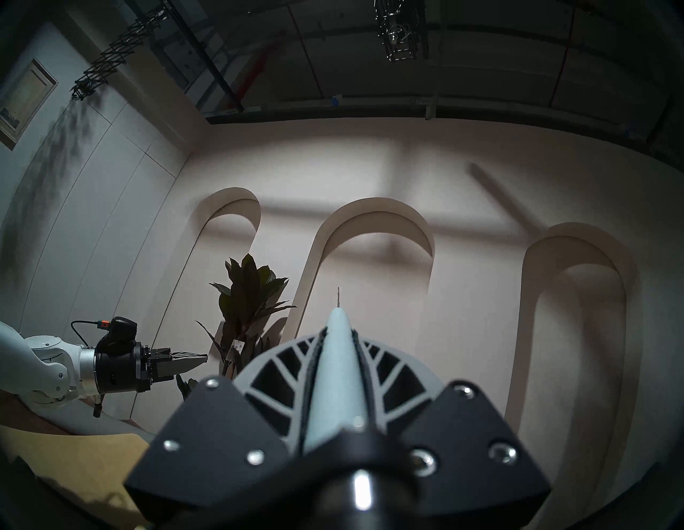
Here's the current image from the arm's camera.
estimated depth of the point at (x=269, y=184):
212 cm
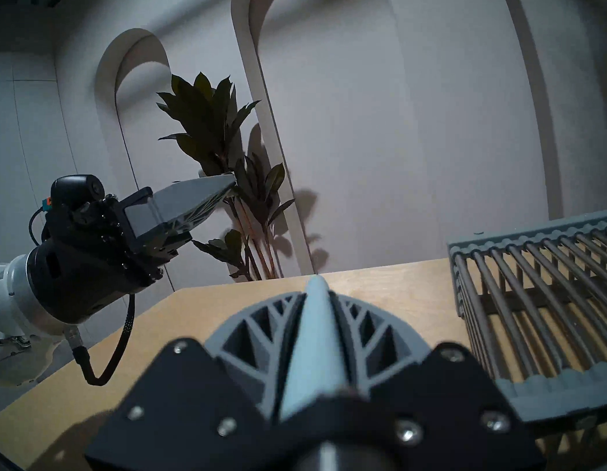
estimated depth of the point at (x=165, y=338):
45 cm
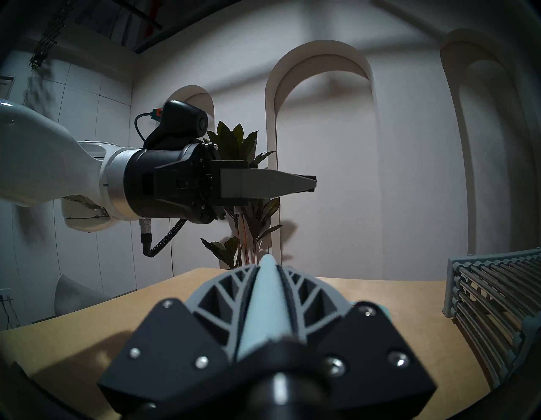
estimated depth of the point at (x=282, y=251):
174 cm
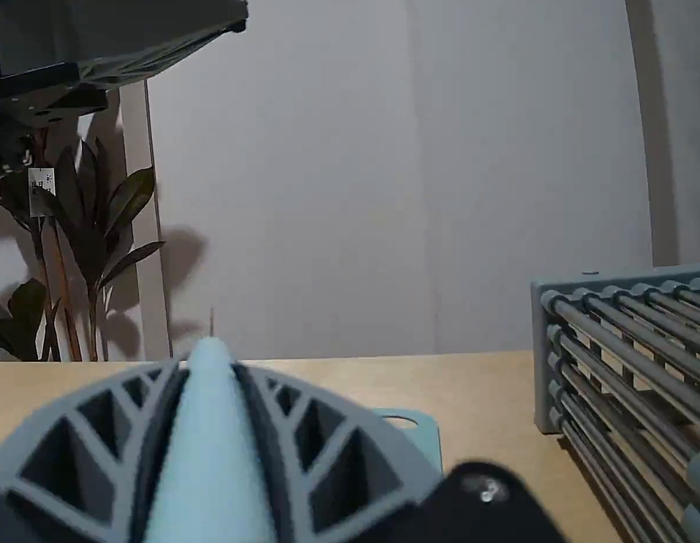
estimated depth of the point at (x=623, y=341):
24 cm
